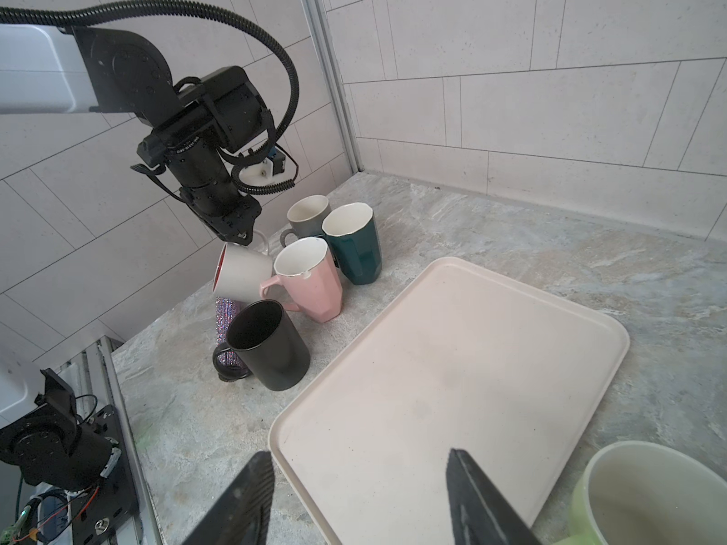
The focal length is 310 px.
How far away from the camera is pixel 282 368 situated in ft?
1.315

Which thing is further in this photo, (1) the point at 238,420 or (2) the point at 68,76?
(1) the point at 238,420

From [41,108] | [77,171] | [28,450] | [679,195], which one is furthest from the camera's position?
[77,171]

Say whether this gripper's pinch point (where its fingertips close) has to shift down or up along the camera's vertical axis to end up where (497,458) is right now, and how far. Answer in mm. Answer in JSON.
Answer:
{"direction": "down", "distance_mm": 121}

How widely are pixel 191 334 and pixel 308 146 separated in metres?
0.518

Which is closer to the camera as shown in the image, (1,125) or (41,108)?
(41,108)

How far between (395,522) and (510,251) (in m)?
0.398

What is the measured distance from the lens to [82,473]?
35.5 cm

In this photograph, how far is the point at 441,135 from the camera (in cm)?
67.3

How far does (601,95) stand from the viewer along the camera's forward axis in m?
0.452

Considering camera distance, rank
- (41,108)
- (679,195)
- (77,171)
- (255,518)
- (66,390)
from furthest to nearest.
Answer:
1. (77,171)
2. (679,195)
3. (66,390)
4. (41,108)
5. (255,518)

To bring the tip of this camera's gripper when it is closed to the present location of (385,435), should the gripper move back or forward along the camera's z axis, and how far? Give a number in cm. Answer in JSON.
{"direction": "forward", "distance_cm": 25.3}

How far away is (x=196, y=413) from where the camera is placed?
1.433 feet

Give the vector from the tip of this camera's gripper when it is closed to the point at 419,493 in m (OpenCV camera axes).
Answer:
(0.059, 0.152, 0.205)

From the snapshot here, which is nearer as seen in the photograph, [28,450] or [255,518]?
[255,518]

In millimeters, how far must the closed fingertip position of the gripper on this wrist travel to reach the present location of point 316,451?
302

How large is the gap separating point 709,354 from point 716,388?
3.9 cm

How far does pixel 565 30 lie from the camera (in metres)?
0.445

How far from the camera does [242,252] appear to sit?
0.473 metres

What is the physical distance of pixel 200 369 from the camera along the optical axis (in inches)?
19.54

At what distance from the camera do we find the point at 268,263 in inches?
19.21

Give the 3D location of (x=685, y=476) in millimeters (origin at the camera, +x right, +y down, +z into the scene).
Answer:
(205, 121, 190)

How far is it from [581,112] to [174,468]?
745 millimetres

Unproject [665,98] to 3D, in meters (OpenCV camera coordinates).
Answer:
(0.380, -0.204, 0.410)

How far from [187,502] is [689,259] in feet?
2.300

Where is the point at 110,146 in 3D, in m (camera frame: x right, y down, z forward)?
(-0.458, -0.213, 0.559)

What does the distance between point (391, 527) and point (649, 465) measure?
21.3 centimetres
